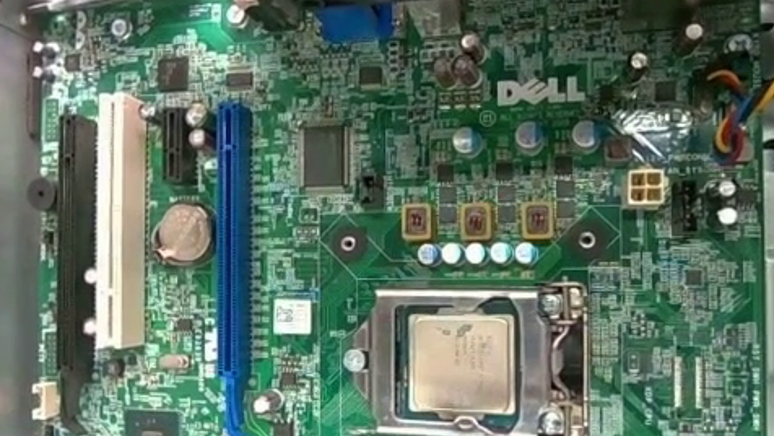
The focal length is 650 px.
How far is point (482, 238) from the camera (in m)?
0.197
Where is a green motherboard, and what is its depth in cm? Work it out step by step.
Pixel: (449, 212)
Endpoints: (143, 297), (763, 291)
Span in pixels = sqrt((763 - 143)^2 + (297 - 291)^2) = 620 px
True span ≈ 20.1 cm
Distance = focal length * true span / span in pixels = 650 * 20.1 / 620 = 21.1 cm
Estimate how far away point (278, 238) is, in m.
0.218
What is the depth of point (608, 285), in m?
0.194
